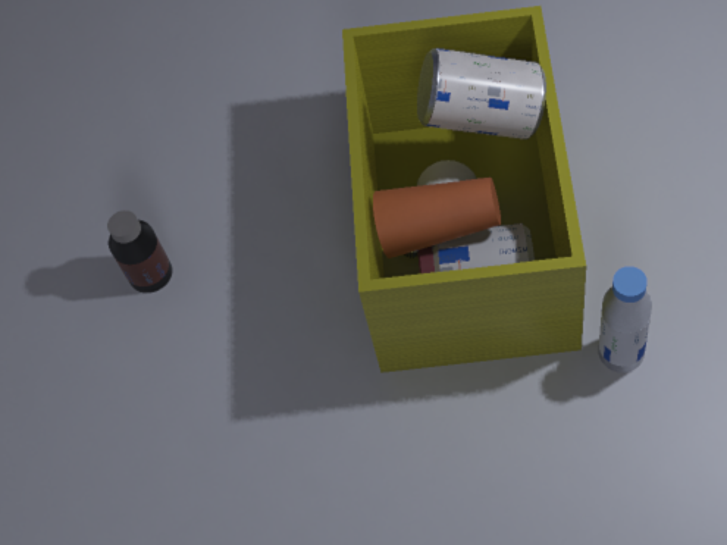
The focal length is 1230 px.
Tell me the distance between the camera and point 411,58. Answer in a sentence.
It's roughly 125.8 centimeters from the lens.
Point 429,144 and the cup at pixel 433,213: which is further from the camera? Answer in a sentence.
Point 429,144 is farther.
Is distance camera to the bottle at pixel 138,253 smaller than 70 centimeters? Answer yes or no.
no
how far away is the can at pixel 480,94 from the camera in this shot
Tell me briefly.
Estimated at 114.0 centimeters.
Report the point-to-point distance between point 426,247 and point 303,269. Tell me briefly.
16.3 centimeters
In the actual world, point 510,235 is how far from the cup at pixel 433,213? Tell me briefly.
Estimated: 8.5 centimeters.
